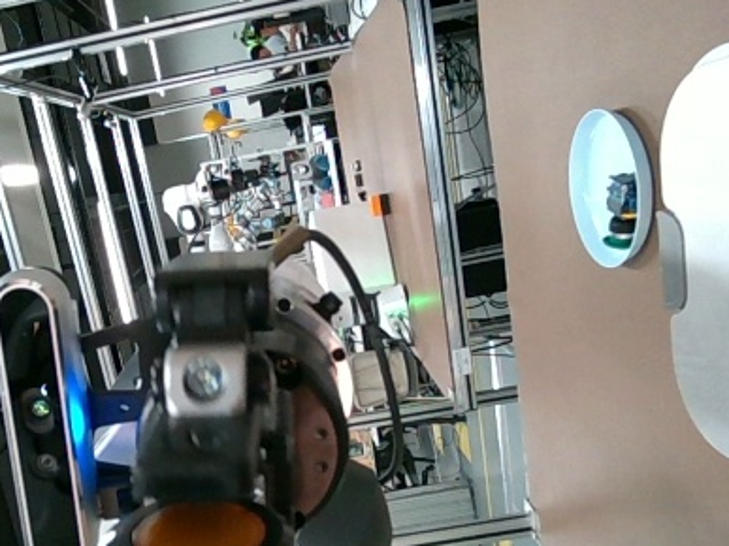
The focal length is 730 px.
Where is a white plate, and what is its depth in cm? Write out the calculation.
Pixel: (609, 145)
Edge pixels: (611, 112), (611, 266)
Size in the image = 266 - 112 = 154 px
True size ~ 17.8 cm
Distance from the camera = focal length * true size / size in the image = 730 * 17.8 / 154 = 84.4 cm
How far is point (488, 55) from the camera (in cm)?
125.6
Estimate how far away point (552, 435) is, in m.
1.265
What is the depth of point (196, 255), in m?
0.164
